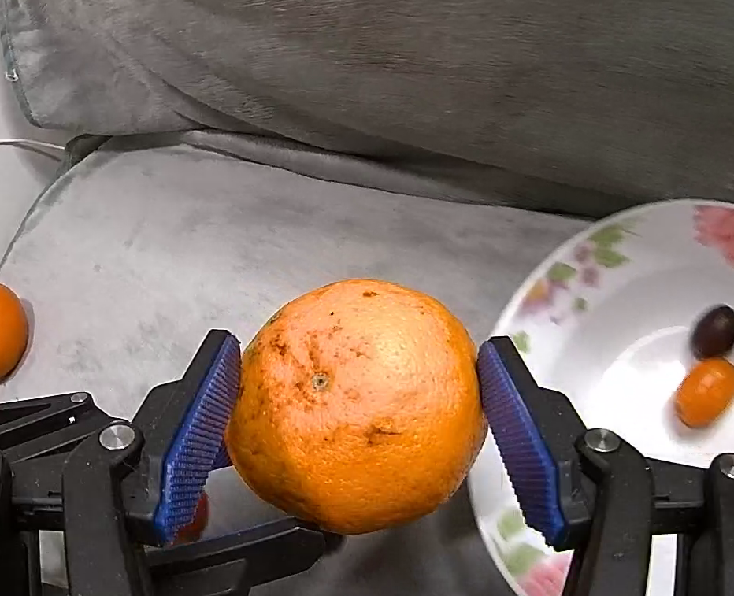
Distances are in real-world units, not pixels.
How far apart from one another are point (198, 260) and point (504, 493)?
0.221 m

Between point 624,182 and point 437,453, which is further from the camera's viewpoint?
point 624,182

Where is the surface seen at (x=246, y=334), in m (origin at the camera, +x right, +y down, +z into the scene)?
(-0.064, 0.020, 0.254)

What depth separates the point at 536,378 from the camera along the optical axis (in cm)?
17.9

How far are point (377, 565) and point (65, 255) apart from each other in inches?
12.92

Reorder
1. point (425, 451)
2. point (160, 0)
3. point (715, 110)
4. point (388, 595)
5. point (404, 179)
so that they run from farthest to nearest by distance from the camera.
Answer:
point (404, 179) > point (160, 0) > point (388, 595) > point (715, 110) > point (425, 451)

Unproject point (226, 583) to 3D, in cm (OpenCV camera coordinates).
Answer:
(-3.1, 6.8, 9.6)

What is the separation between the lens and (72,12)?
264mm

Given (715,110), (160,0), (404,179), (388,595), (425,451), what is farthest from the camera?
(404,179)

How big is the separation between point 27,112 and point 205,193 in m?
0.197

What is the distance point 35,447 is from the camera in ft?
0.415

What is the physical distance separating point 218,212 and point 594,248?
0.752ft

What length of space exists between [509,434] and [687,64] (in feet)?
0.415

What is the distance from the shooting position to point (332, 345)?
0.114 metres

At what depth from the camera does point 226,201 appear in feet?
1.003

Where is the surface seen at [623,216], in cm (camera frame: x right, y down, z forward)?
(10.7, -3.0, 18.0)

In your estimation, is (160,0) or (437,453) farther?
(160,0)

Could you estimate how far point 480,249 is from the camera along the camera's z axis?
23.3 cm

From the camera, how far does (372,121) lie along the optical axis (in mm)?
220

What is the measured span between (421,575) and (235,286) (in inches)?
7.19

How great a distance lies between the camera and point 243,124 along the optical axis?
0.299m

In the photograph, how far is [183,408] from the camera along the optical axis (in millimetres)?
89

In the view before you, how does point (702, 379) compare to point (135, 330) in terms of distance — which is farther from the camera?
point (135, 330)
